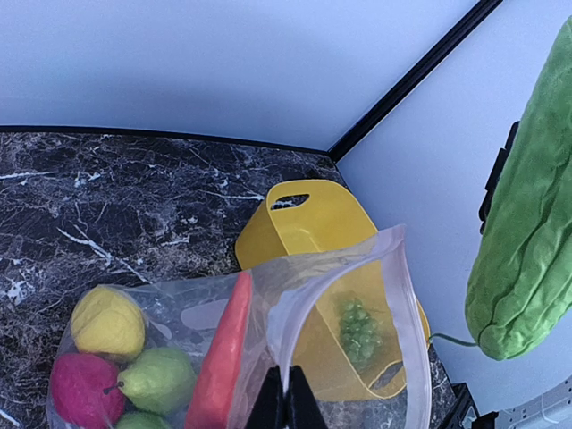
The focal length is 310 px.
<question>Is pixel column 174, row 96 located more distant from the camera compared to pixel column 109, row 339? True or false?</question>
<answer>True</answer>
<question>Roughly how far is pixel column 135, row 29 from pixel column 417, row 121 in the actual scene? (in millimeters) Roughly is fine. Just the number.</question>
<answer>654</answer>
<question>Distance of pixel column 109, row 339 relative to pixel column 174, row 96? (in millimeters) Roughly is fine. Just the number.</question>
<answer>395</answer>
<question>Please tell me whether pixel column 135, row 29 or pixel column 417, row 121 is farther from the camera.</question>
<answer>pixel column 417, row 121</answer>
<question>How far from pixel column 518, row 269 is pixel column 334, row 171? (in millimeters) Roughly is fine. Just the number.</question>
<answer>727</answer>
